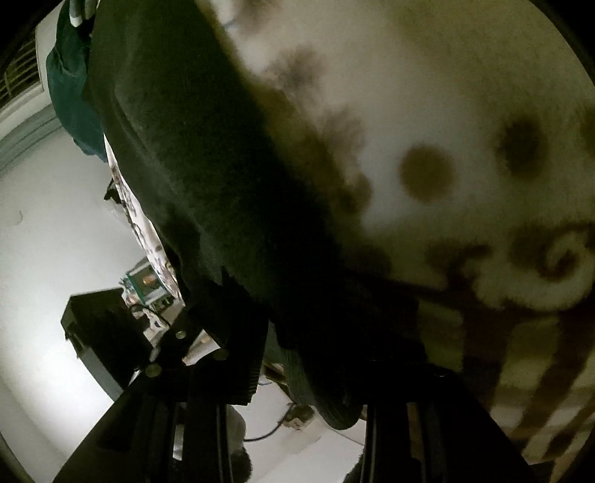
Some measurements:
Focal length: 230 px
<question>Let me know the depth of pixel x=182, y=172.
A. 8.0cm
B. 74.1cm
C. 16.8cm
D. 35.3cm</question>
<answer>A</answer>
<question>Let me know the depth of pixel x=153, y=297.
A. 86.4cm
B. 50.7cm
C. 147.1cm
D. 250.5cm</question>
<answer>C</answer>
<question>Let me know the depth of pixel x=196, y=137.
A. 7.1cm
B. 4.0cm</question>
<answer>A</answer>
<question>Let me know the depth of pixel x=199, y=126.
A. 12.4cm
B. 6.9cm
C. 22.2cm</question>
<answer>B</answer>
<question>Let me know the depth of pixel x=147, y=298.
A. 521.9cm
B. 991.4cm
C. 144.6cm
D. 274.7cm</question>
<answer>C</answer>
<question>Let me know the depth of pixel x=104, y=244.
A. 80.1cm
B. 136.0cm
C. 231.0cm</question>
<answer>B</answer>
